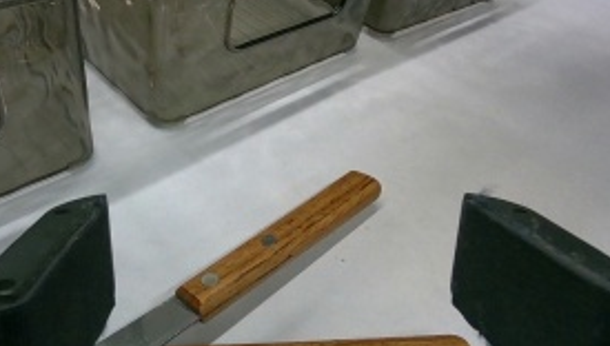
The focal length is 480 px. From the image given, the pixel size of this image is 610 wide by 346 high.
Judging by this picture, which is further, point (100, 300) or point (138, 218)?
point (138, 218)

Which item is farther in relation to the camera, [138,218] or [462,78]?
[462,78]

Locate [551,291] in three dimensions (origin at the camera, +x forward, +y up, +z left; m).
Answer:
(0.079, -0.019, -0.038)

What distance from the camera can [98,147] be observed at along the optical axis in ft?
0.663

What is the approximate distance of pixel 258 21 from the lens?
0.302m

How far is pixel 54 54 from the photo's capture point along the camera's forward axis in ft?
0.500

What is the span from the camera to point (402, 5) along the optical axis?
311mm

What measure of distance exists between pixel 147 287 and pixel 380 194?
0.109m

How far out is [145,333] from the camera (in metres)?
0.135

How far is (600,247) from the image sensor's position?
0.223 meters

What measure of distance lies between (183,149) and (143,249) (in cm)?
5.7

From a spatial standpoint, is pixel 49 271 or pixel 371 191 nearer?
pixel 49 271

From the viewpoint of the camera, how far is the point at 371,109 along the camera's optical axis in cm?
26.4

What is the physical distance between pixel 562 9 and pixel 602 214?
0.249 meters

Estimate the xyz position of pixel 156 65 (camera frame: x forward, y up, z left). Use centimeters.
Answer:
(19.7, 4.5, 6.2)

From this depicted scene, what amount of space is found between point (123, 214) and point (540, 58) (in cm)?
29.8

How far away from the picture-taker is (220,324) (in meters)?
0.156

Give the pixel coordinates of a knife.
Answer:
(265, 249)
